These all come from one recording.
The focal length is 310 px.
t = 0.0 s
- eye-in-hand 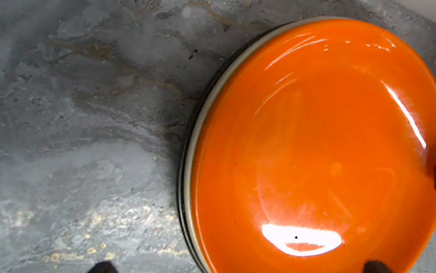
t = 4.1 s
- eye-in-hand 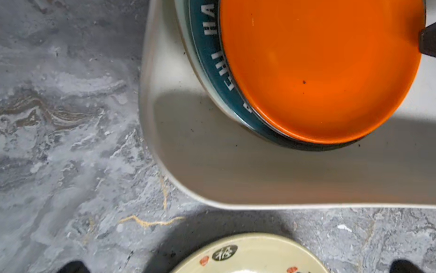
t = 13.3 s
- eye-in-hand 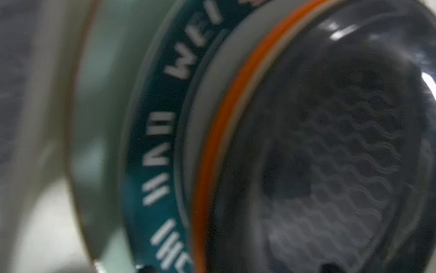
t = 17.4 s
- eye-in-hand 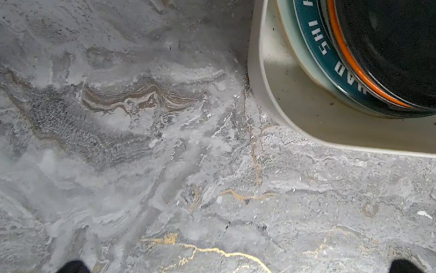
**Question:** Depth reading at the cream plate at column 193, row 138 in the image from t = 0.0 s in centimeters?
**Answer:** ~14.3cm.

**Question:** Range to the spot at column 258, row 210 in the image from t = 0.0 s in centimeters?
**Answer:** ~16.2cm.

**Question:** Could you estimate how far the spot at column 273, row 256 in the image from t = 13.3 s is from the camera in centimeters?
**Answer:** ~11.3cm.

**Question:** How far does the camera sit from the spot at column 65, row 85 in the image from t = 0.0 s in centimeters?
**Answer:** ~14.4cm.

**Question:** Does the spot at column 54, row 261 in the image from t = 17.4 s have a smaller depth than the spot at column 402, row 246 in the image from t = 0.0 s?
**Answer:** No.

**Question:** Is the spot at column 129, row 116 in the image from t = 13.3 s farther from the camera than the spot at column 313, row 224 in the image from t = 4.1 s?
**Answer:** No.

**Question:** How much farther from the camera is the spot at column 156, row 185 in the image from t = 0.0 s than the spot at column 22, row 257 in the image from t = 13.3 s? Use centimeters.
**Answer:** 4.1cm.

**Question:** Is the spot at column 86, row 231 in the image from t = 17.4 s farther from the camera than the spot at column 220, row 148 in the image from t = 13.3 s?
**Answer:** Yes.

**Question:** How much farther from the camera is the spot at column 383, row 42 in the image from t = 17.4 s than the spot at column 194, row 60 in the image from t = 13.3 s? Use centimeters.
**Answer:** 9.0cm.

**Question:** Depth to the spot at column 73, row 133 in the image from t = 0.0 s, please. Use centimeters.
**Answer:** ~14.9cm.

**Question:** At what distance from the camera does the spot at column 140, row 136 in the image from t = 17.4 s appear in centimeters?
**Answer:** ~23.7cm.

